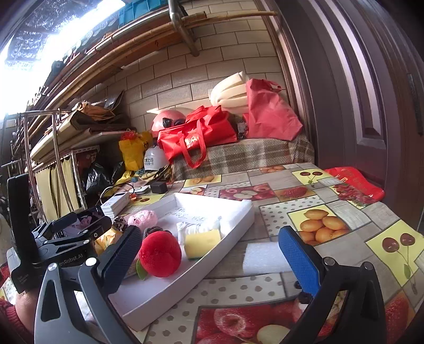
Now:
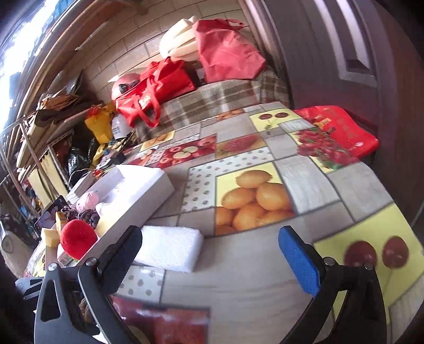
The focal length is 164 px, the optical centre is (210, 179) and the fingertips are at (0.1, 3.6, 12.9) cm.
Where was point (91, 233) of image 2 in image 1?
[180, 249]
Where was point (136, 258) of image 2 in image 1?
[245, 271]
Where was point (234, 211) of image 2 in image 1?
[313, 232]
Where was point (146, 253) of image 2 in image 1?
[264, 262]
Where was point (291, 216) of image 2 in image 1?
[349, 232]
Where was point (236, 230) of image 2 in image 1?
[319, 242]
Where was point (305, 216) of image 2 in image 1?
[356, 231]
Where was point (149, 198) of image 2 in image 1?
[244, 223]
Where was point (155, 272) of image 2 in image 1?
[271, 277]
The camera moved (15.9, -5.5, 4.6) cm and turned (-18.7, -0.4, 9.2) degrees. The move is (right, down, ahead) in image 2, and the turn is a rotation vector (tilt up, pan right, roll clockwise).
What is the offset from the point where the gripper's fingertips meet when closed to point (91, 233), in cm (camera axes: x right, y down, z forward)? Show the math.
In image 1: (180, 249)
Lens distortion: too large to triangulate
Depth ≈ 20.0 cm
Right of the camera ≈ -18.9 cm
Down from the camera ≈ 8.7 cm
From the fingertips = (right, down, depth) - fingertips = (-18.9, 8.7, 20.0) - (0.1, 3.6, 12.9) = (-19.0, 5.1, 7.1) cm
If I closed now, would that point be between the fingertips? no
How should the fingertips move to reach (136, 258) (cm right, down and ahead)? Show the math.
In image 1: (245, 271)
Lens distortion: too large to triangulate
Depth ≈ 16.8 cm
Right of the camera ≈ -8.9 cm
Down from the camera ≈ 9.7 cm
From the fingertips = (right, down, depth) - fingertips = (-8.9, 9.7, 16.8) - (0.1, 3.6, 12.9) = (-9.0, 6.1, 3.9) cm
If I closed now, would that point be between the fingertips? no
